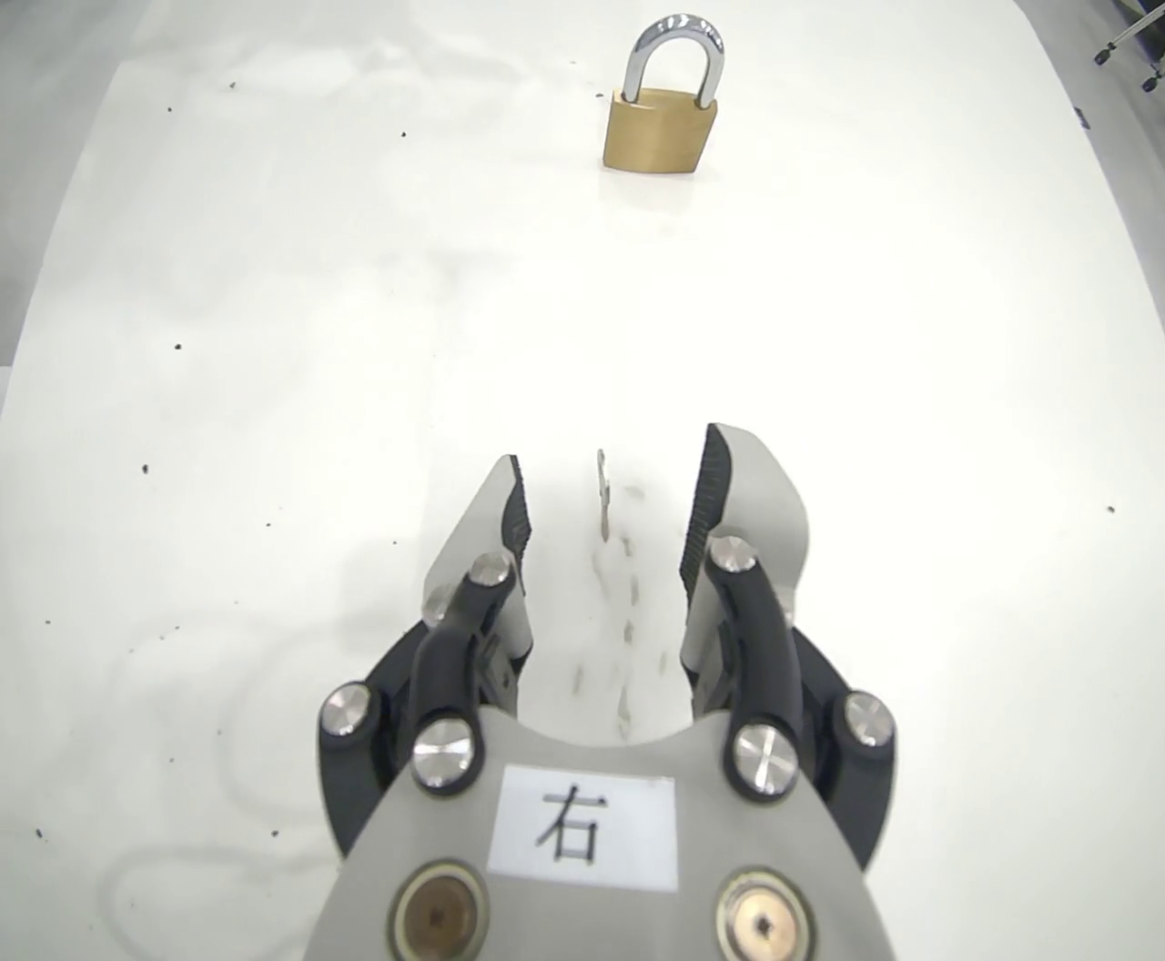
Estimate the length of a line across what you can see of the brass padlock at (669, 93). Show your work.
Physical span ≈ 3.9 cm
Edge pixels: (623, 87), (716, 101)
Apparent span = √((716 - 623)² + (101 - 87)²) = 94 px
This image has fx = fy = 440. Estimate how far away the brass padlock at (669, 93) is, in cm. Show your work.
Distance from the camera = focal length × physical span / apparent span = 440 × 3.9 / 94 = 18.3 cm
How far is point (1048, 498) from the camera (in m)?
0.182
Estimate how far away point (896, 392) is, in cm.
18.4
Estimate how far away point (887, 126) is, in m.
0.223
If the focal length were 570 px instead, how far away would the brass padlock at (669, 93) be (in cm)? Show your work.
Distance from the camera = focal length × physical span / apparent span = 570 × 3.9 / 94 = 23.6 cm
